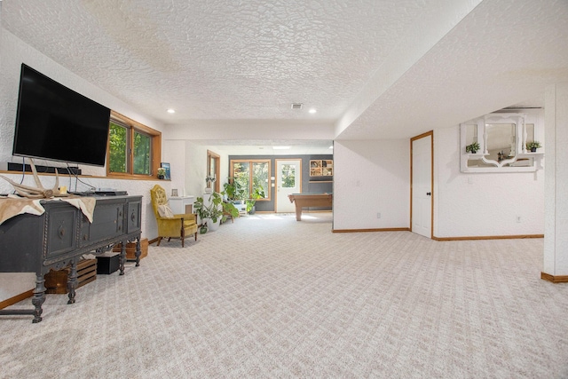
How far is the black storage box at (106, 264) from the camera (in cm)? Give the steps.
Endpoints: (96, 263), (119, 263)
Physical span ≈ 28.9 cm
Span in the image = 119 − 96 = 23 px
Focal length ≈ 250 px
Depth = focal length × physical span / span in the image = 250 × 28.9 / 23 = 314.1 cm
